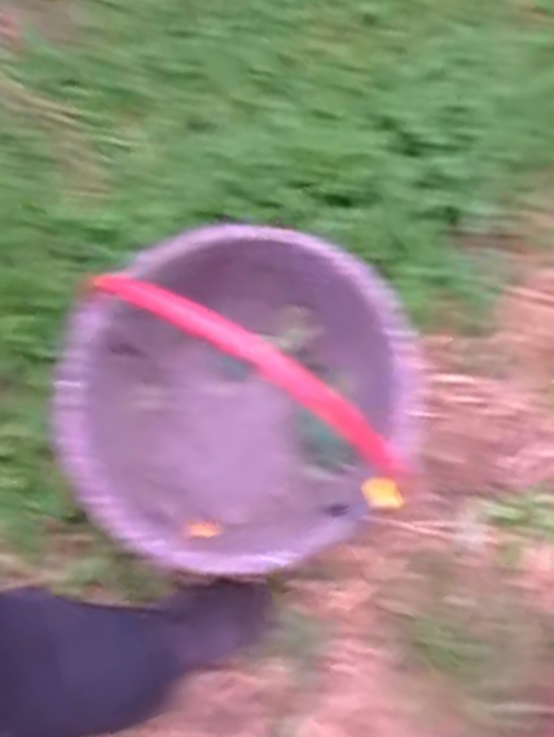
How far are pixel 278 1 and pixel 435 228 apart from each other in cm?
47.8

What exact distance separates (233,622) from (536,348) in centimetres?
51.8

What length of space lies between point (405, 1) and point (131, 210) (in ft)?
1.864

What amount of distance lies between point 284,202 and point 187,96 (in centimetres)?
29.1

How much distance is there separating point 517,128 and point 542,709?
0.709 metres

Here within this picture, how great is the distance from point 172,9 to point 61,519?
794 mm

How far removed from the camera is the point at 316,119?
4.219ft

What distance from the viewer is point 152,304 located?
943 millimetres

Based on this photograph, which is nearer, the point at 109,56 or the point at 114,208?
the point at 114,208

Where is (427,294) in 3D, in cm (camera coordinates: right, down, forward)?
(19.4, -9.9, 124.4)

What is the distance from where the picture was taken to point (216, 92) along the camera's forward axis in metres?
1.404

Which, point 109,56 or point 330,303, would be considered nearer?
point 330,303

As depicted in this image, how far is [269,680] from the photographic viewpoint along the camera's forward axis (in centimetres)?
118.3

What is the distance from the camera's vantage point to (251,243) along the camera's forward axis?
1108 mm

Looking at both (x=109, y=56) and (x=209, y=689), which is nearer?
(x=209, y=689)

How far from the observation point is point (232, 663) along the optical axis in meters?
1.186

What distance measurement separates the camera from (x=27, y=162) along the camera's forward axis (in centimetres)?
139.9

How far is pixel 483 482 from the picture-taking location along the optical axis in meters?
1.243

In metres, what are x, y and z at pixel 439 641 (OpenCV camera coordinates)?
(0.183, 0.302, 1.166)

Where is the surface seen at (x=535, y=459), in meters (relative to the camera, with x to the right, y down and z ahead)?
(0.322, 0.108, 1.252)

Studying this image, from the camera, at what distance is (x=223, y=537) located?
1.224m
